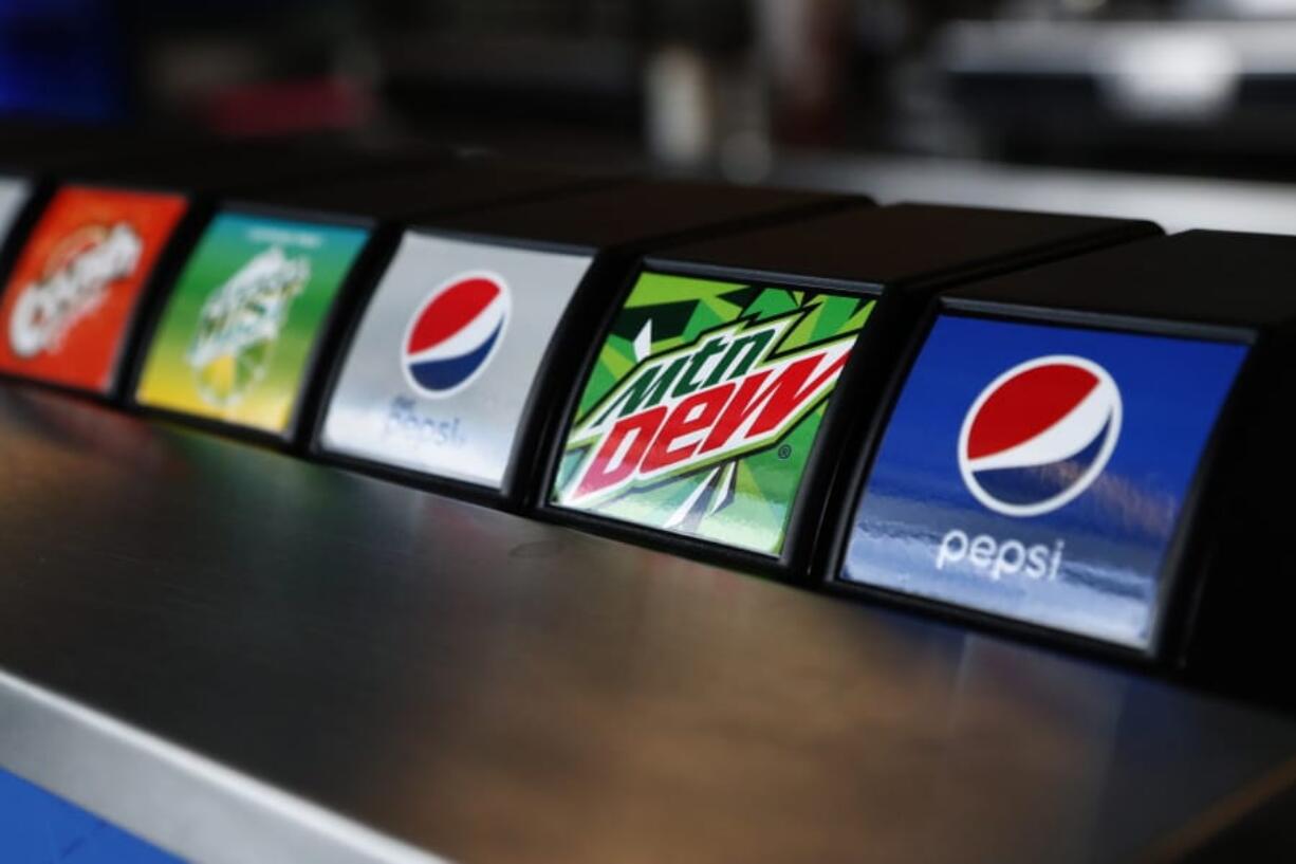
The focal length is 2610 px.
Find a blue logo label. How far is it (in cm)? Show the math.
Location: (1041, 471)
Opposite edges: (847, 565), (1239, 366)
Size in the image = sqrt((1239 - 847)^2 + (565 - 366)^2) = 440 px
Real size: about 8.2 cm
Depth = focal length * real size / size in the image = 2610 * 8.2 / 440 = 48.6 cm
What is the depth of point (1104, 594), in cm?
46.7
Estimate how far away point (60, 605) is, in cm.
49.0
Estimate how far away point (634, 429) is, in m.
0.54
